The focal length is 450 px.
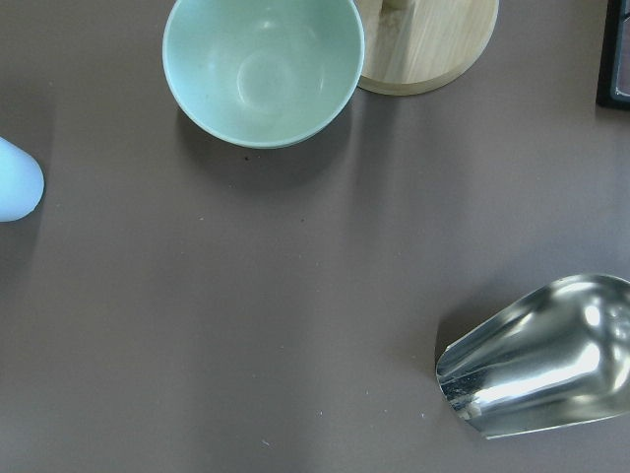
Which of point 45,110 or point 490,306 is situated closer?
point 490,306

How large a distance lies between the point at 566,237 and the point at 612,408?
0.405 ft

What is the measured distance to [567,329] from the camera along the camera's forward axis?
31.6 cm

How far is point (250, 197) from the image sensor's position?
0.352 m

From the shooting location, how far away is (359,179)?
0.350 metres

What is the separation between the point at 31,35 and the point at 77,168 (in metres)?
0.117

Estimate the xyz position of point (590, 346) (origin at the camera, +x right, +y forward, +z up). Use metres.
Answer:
(0.189, 0.313, -0.077)

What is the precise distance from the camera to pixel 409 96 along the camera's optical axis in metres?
0.353

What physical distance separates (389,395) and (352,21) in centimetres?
26.7

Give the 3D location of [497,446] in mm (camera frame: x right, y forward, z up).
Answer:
(133, 333, -155)

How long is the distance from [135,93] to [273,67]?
11.2 cm

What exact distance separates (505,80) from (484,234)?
120 millimetres

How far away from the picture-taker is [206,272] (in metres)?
0.349

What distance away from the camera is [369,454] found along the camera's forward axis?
0.336m

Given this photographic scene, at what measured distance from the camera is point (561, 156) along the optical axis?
346mm

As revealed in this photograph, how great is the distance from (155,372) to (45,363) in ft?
0.281

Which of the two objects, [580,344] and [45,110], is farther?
[45,110]

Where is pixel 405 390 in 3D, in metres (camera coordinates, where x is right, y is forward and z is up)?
(0.066, 0.338, -0.116)

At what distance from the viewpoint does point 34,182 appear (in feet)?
1.130

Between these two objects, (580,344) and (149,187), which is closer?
(580,344)

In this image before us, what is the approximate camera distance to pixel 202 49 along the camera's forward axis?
1.085 feet
